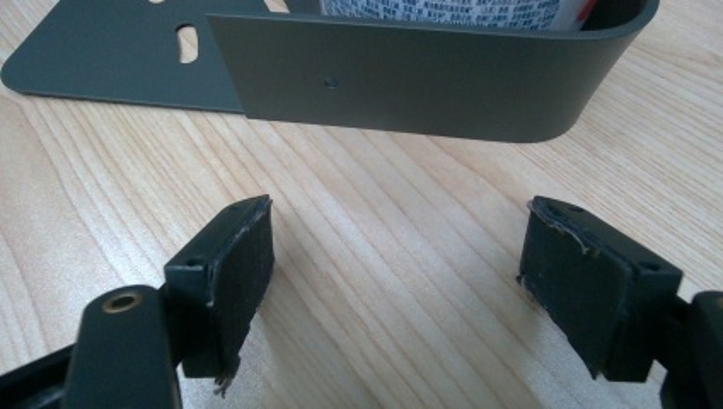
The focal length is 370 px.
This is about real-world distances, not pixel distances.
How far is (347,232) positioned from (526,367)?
59 millimetres

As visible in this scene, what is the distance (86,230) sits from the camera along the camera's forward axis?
0.366ft

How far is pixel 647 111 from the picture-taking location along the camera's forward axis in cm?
13.1

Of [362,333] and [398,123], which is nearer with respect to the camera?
[362,333]

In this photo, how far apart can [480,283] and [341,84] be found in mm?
70

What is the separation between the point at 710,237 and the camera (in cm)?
10.8

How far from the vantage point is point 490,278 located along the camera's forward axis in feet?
0.338

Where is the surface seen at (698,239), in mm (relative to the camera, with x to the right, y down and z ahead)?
(99, 10, 108)

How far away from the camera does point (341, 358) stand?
0.307 ft

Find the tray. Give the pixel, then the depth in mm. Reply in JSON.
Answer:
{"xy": [410, 80], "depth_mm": 107}

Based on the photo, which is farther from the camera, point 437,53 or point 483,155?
point 483,155

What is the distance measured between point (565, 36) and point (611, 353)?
73mm

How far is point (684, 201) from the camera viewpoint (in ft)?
0.373

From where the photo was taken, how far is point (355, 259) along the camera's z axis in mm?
106

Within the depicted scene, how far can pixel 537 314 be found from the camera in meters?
0.098

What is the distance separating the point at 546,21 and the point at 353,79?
5.3cm

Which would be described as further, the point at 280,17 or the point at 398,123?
the point at 398,123

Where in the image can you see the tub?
[444,14]

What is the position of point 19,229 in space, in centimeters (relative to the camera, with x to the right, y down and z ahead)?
(-10.4, 0.8, 11.2)
